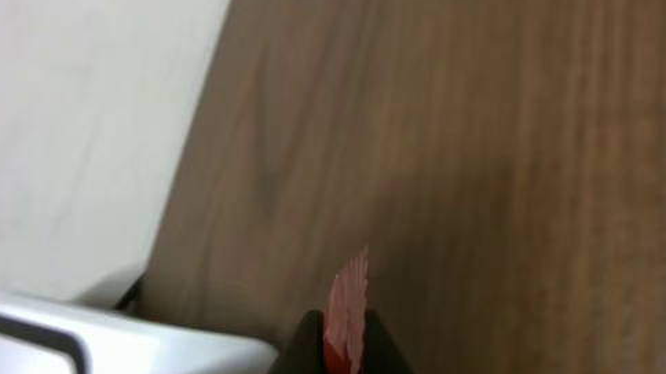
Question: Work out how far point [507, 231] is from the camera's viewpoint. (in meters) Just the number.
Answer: 0.128

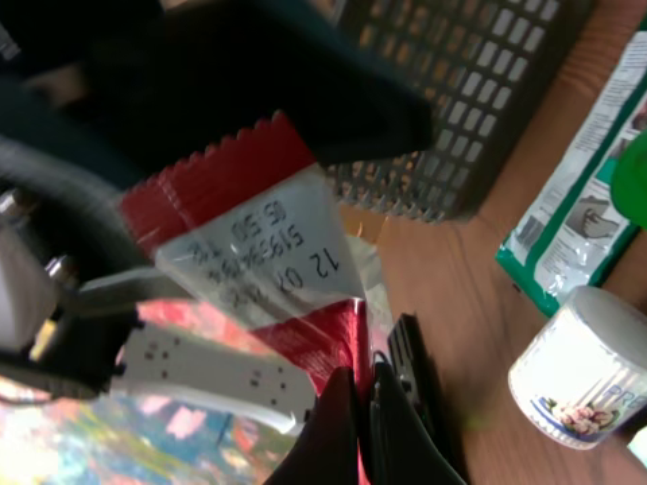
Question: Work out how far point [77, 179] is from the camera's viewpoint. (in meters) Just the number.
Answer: 0.099

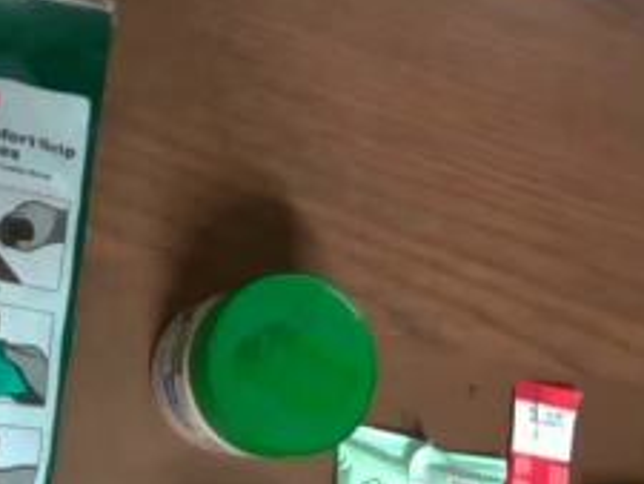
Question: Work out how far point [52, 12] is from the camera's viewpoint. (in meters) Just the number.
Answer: 0.398

